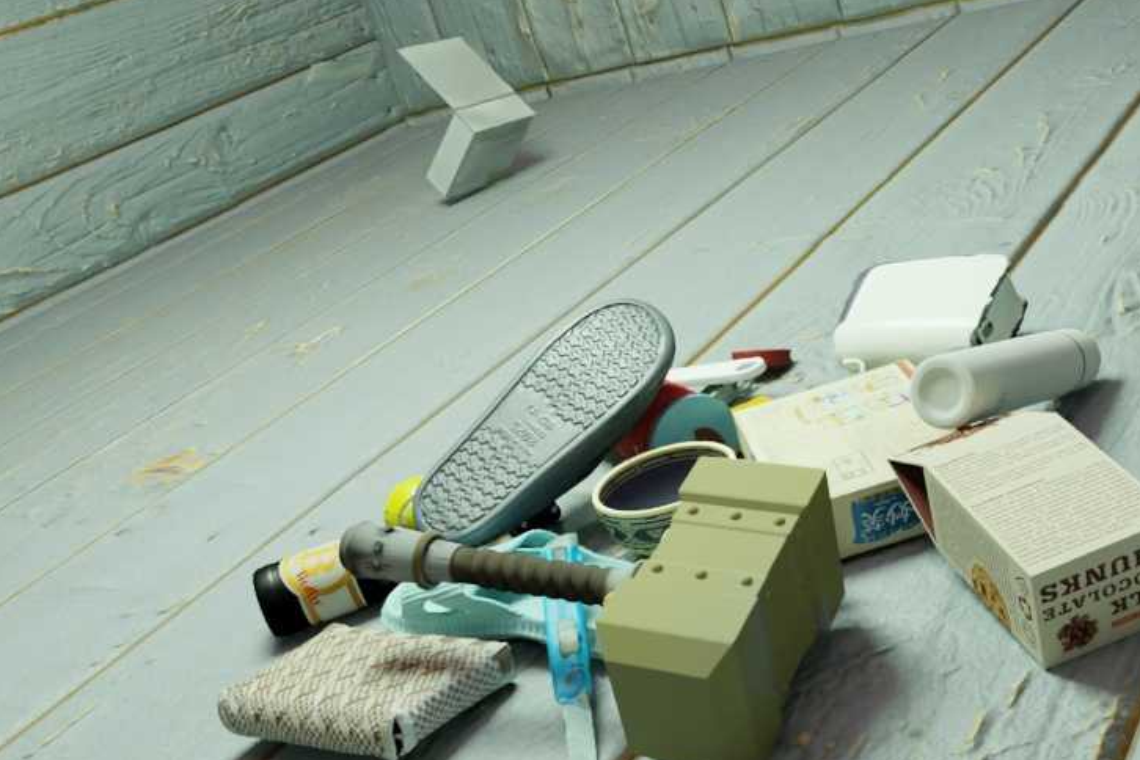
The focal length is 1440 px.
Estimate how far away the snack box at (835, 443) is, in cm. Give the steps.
Opposite edges: (743, 455), (913, 406)
Real size across the view ≈ 13.4 cm
Apparent size = √((913 − 743)² + (455 − 406)²) = 177 px
Distance = focal length × real size / apparent size = 1440 × 13.4 / 177 = 109.0 cm
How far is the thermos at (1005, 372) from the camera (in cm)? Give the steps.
Opposite edges: (911, 400), (1100, 353)
Real size across the view ≈ 14.6 cm
Apparent size = √((1100 − 911)² + (400 − 353)²) = 195 px
Distance = focal length × real size / apparent size = 1440 × 14.6 / 195 = 107.8 cm
